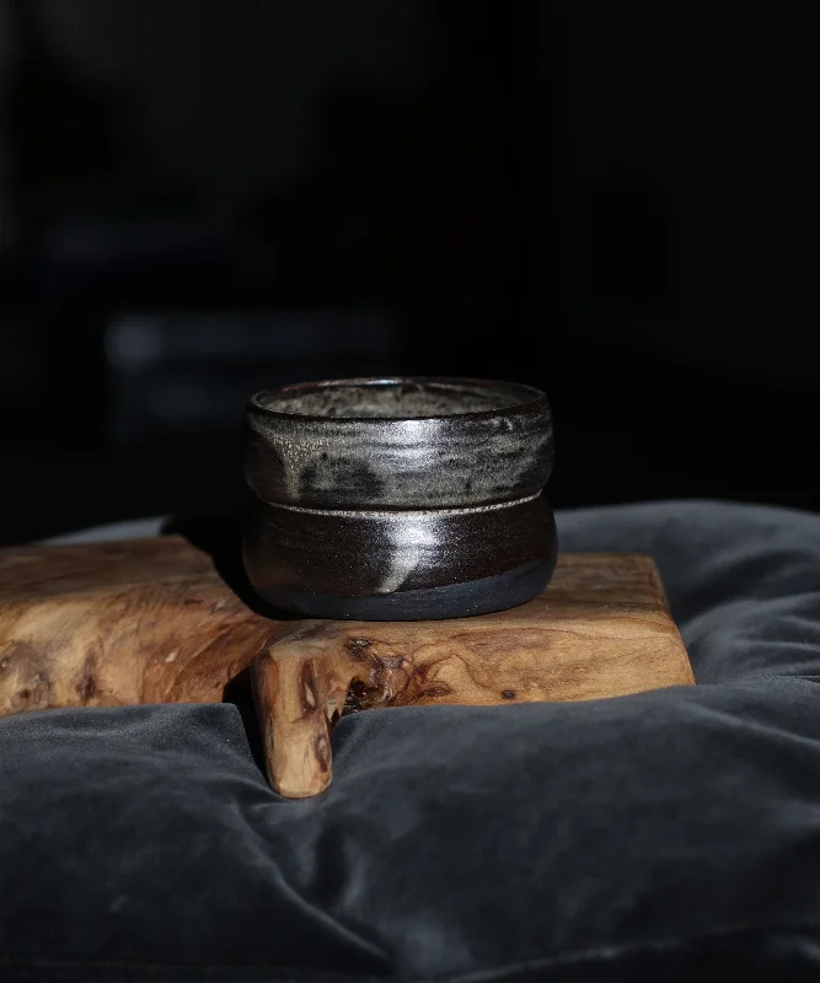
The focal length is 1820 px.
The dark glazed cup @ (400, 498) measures 3.6in across.
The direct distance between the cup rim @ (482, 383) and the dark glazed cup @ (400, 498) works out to 3.9in.
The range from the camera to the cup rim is 26.2in.
